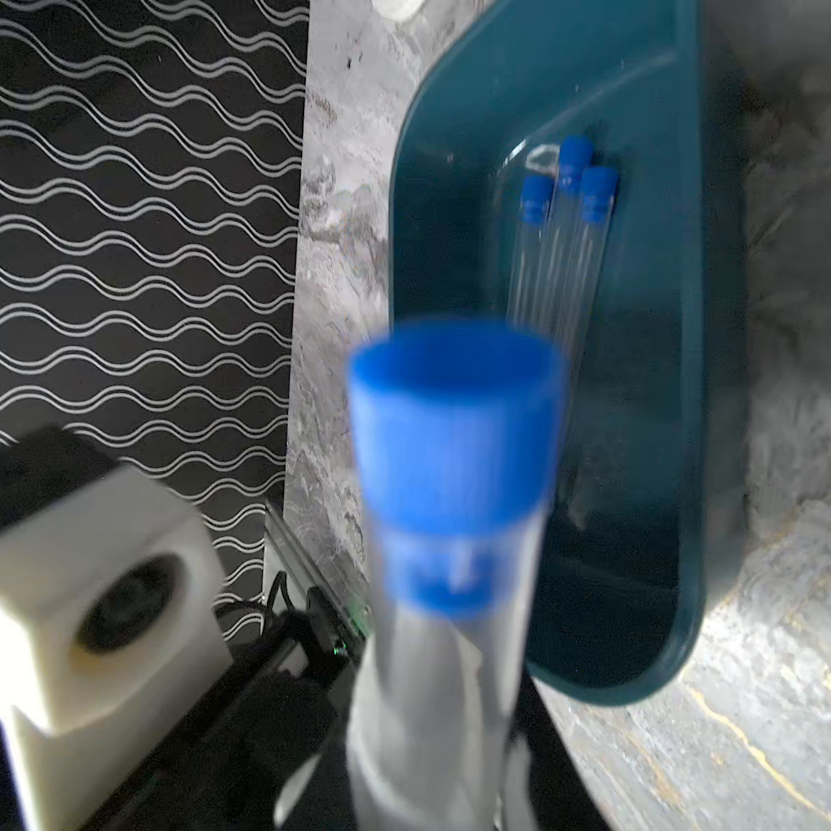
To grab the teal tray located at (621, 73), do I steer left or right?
I'm going with right.
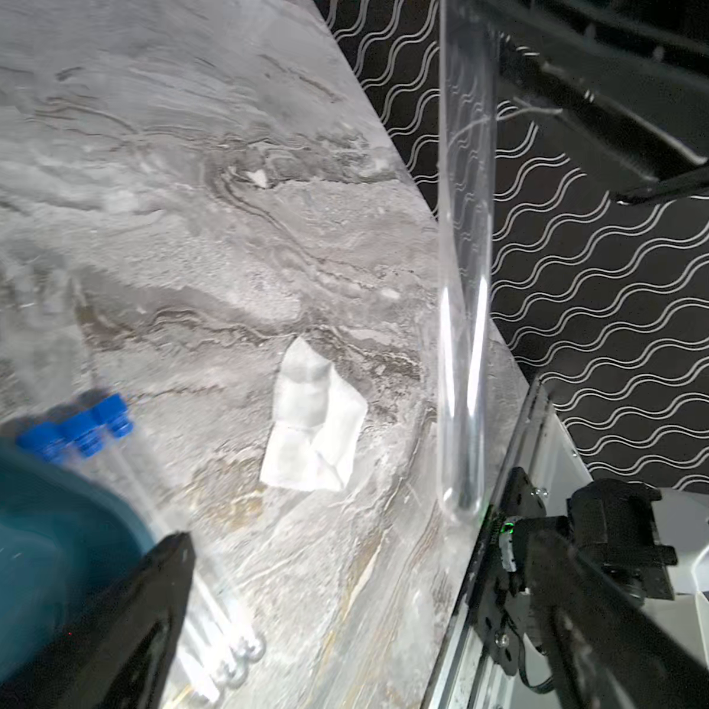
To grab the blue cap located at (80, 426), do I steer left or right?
I'm going with left.
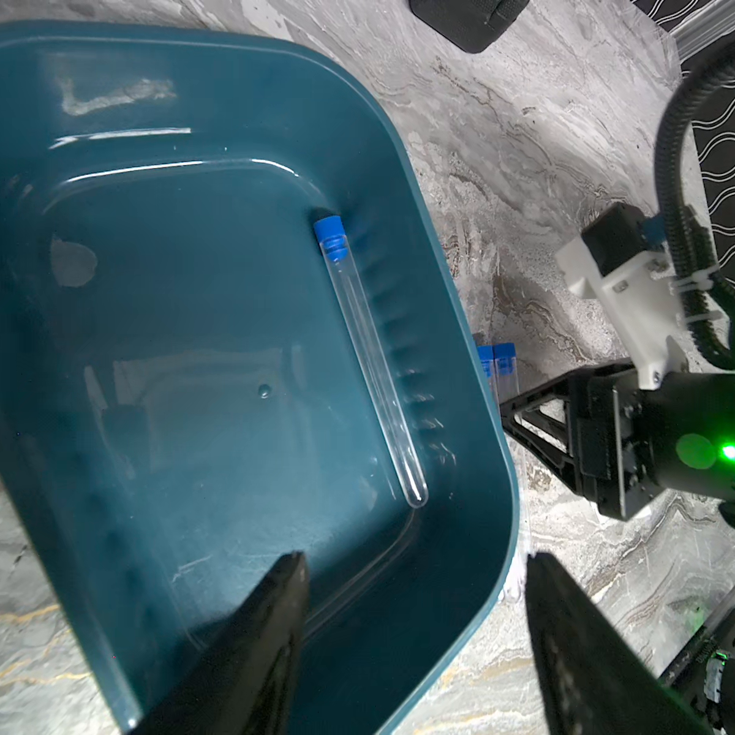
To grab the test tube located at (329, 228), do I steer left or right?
I'm going with left.
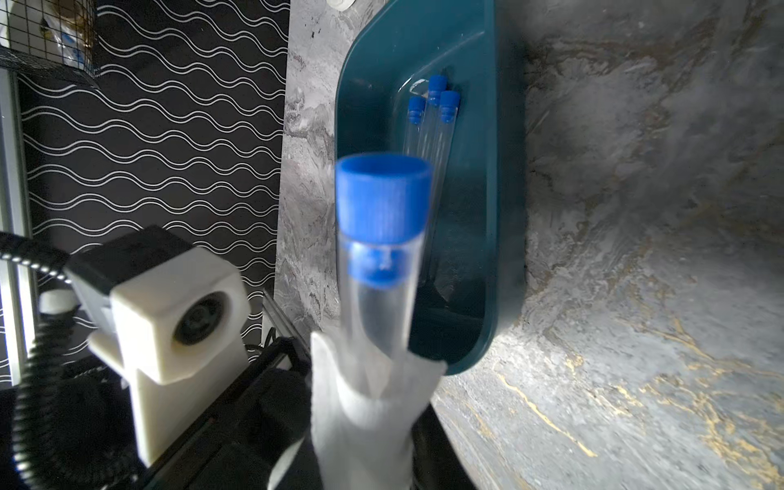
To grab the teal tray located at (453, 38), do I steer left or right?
I'm going with right.
